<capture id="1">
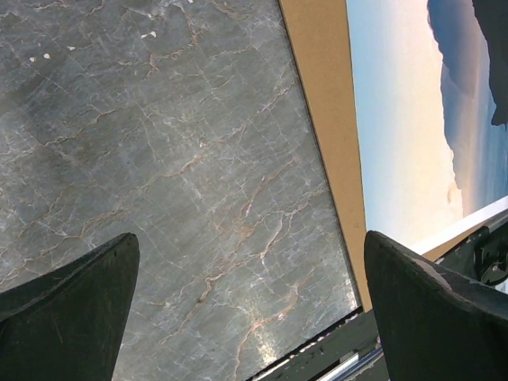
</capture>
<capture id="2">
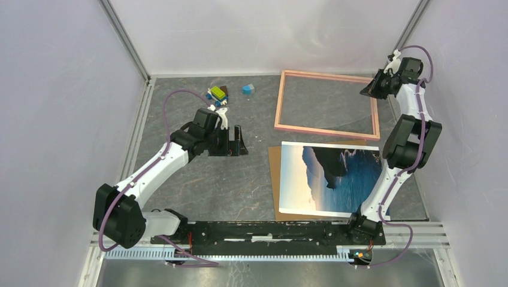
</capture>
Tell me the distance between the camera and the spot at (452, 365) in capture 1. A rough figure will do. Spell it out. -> eight centimetres
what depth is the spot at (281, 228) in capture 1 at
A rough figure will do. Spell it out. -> thirty-two centimetres
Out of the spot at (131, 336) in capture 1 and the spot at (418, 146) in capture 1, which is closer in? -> the spot at (131, 336) in capture 1
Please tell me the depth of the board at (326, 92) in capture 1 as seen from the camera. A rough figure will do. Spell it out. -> thirty centimetres
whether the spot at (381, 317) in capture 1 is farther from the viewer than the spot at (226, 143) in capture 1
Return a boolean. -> false
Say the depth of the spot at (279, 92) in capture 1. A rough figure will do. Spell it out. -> twenty-eight centimetres
